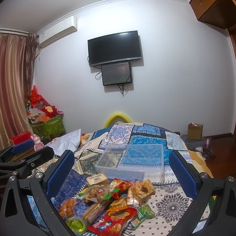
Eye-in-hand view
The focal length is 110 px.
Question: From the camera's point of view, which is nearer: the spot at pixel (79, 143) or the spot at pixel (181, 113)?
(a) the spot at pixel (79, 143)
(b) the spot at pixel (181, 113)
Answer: (a)

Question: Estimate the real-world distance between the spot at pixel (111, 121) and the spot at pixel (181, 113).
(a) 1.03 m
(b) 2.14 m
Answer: (a)

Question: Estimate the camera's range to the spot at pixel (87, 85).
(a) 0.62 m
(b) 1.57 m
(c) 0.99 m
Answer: (b)

